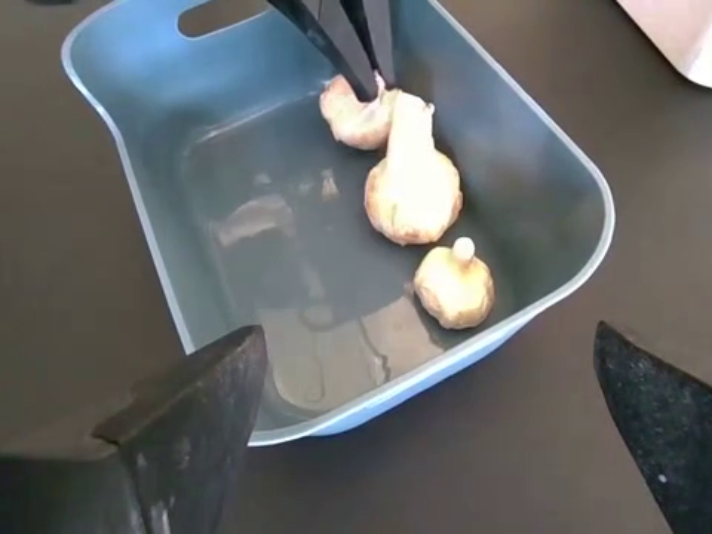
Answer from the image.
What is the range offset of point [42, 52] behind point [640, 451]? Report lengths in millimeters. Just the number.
251
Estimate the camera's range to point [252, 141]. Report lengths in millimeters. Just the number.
270
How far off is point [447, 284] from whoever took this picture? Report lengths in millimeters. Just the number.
195
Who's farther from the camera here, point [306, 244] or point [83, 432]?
point [306, 244]
